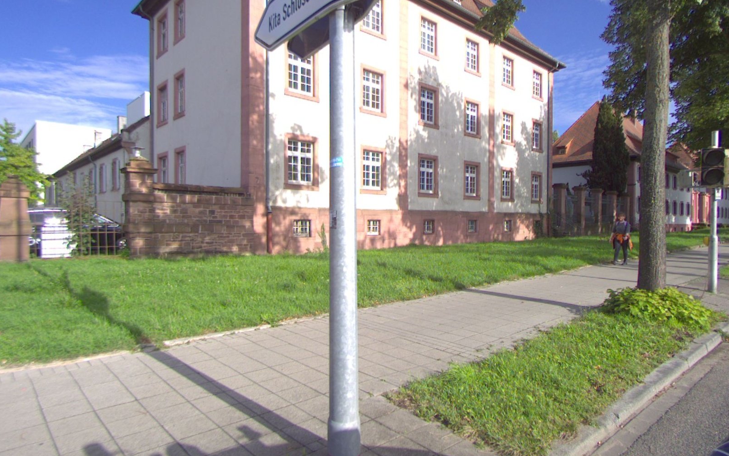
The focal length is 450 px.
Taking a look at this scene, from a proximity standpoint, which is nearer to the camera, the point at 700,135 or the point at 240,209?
the point at 240,209

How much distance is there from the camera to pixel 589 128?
159 ft

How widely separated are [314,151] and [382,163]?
3738 millimetres

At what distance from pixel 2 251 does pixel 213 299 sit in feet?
24.7

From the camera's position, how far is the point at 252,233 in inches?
605

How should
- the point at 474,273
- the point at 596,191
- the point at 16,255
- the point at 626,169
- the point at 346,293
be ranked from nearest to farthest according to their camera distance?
the point at 346,293, the point at 474,273, the point at 16,255, the point at 596,191, the point at 626,169

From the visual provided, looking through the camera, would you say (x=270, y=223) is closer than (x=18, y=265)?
No

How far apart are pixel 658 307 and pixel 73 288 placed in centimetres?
903

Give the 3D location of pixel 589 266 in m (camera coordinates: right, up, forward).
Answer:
(6.46, -1.05, 13.04)

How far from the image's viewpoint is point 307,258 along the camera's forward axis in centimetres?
1132

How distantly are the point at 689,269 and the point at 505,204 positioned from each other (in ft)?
48.2

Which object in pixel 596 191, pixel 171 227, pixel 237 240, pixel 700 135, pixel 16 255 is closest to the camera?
pixel 16 255

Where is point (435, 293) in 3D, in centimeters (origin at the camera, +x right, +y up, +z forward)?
(134, -118, 853)

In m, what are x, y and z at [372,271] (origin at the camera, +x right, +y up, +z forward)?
(0.18, -0.89, 9.70)

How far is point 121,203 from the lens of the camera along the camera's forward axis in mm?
12971

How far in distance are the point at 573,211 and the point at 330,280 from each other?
3594 centimetres

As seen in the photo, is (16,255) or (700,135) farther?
(700,135)

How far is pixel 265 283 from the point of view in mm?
8434

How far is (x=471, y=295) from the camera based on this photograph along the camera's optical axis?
26.6 feet

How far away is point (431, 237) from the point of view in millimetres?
22204

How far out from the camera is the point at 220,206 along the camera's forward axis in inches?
577

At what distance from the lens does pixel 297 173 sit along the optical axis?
17.1 meters

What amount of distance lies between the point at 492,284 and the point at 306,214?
9255mm
